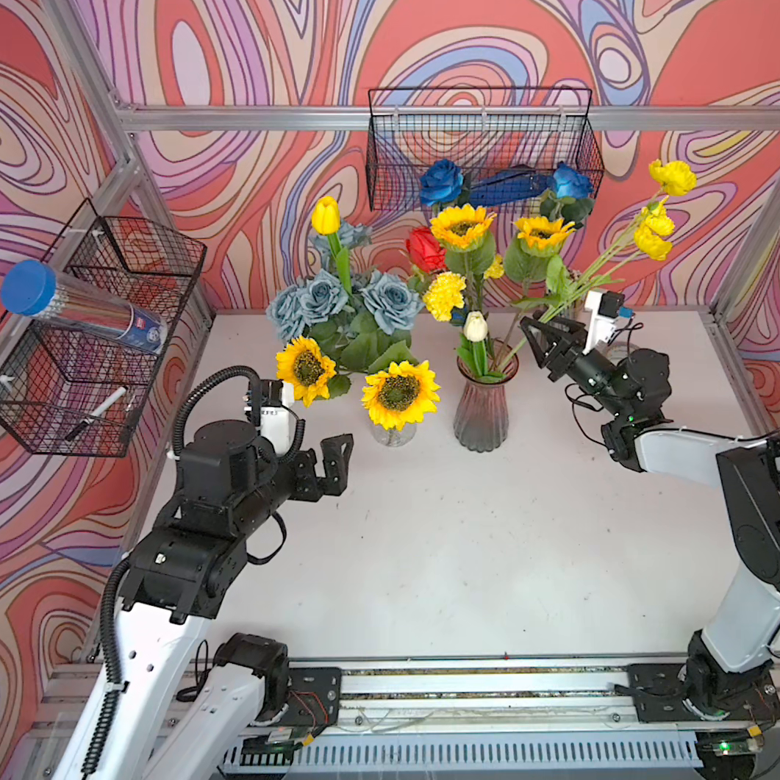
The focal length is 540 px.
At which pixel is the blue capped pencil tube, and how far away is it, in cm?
(40, 290), 62.4 cm
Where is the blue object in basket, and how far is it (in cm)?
(504, 187), 92.0 cm
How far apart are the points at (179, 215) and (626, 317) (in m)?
0.86
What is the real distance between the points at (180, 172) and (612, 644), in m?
1.08
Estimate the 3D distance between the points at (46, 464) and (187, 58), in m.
0.65
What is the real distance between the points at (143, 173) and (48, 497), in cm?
56.9
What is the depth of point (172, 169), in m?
0.99
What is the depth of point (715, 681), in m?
0.66
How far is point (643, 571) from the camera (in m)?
0.86
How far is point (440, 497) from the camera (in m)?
0.94
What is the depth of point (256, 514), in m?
0.55
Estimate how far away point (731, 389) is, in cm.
110.4
